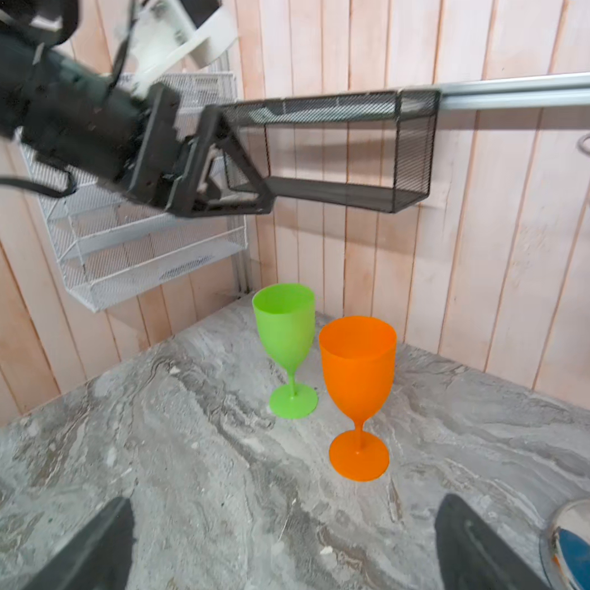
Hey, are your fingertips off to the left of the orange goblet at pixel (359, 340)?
Yes.
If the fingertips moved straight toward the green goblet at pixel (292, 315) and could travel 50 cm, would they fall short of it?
No.
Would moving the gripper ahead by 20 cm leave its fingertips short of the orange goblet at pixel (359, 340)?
Yes.
